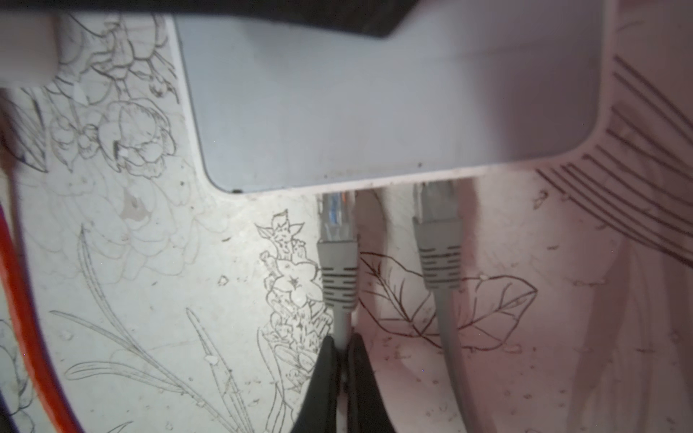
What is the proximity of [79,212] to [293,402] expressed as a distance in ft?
0.390

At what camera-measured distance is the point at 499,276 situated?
86 millimetres

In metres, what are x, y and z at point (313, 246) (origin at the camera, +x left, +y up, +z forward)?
(0.010, -0.013, 0.093)

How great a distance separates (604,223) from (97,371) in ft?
0.717

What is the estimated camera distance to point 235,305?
10.2 centimetres

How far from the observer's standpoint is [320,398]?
6.5cm

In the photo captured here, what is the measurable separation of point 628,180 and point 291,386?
5.52 inches

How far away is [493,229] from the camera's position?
8.4 cm

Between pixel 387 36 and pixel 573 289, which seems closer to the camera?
pixel 387 36

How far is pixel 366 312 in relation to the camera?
0.312ft

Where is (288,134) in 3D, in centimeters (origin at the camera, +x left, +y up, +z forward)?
(1.4, 1.9, 6.5)

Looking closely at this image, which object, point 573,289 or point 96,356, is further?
point 96,356

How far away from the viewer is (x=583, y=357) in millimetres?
88

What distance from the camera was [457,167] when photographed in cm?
6.3

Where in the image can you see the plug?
(335, 221)

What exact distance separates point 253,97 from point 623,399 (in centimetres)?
15.8

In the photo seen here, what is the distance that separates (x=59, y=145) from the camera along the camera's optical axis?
0.322ft
